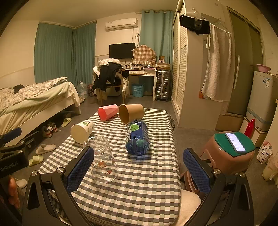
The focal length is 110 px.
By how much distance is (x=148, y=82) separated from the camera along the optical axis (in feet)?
8.529

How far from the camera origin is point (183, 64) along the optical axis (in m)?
1.509

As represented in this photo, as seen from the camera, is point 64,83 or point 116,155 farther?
point 64,83

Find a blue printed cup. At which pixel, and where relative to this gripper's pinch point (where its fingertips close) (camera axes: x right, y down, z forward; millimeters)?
(138, 138), offset (-4, 18, 143)

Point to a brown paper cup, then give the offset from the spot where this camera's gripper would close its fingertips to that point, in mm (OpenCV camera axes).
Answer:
(131,113), offset (-32, -51, 298)

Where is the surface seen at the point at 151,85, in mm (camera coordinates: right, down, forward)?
(309, -790, 2601)

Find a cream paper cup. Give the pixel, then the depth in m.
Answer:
(81, 131), 0.309 m

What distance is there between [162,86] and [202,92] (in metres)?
1.231

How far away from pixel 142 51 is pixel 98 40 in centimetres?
147.7

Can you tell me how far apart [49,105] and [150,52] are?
93.32 inches

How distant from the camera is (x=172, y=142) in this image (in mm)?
346

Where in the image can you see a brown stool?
(229, 163)

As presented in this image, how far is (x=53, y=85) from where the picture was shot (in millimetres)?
1036

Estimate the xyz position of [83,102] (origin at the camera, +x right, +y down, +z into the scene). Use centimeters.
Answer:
(-130.5, -32.8, 226.6)

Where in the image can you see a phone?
[235, 141]

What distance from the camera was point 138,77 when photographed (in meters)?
2.631

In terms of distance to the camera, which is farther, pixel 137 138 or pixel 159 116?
pixel 159 116

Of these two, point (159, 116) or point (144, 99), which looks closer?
point (159, 116)

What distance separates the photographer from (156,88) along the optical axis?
233.8cm

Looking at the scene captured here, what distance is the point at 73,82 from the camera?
9.980 feet

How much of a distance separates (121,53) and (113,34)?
0.688m

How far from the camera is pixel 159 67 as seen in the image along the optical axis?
7.028 ft

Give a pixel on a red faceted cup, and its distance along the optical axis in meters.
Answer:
(107, 112), 0.466 meters
